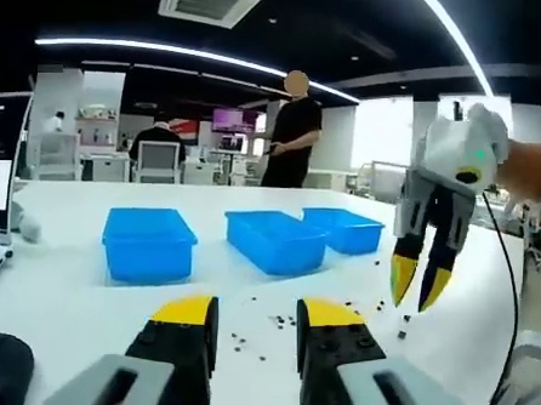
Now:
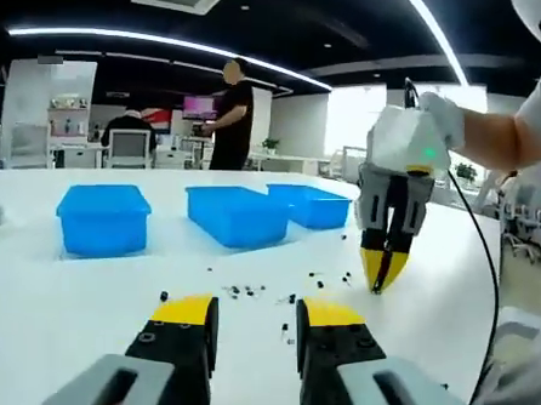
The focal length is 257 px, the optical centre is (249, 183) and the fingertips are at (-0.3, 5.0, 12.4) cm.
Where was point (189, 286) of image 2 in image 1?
[236, 316]
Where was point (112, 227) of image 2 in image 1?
[156, 255]
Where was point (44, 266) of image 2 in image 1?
[88, 292]
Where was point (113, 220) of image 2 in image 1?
[158, 247]
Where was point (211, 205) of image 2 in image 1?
[251, 231]
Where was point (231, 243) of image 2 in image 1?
[270, 269]
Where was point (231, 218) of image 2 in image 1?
[270, 245]
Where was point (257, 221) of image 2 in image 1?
[296, 247]
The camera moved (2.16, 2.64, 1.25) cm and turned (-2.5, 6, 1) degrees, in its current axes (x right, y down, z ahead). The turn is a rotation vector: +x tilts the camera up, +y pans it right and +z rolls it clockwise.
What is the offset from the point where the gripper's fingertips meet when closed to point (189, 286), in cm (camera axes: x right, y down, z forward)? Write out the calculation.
In image 1: (236, 316)
Lens distortion: too large to triangulate
Depth by eye ≈ 23.2 cm
Right of the camera ≈ -5.8 cm
Down from the camera ≈ 10.1 cm
Offset = (right, down, depth) - fingertips = (-5.8, 10.1, 23.2) - (-0.3, 5.0, 12.4) = (-5.5, 5.1, 10.8) cm
Is that point where the fingertips would close? no
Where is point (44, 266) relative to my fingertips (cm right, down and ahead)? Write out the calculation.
In image 1: (88, 292)
Lens distortion: too large to triangulate
Depth by eye ≈ 20.1 cm
Right of the camera ≈ -22.3 cm
Down from the camera ≈ 8.9 cm
Offset = (right, down, depth) - fingertips = (-22.3, 8.9, 20.1) - (-0.3, 5.0, 12.4) = (-22.0, 3.9, 7.7) cm
Is that point where the fingertips would close? no
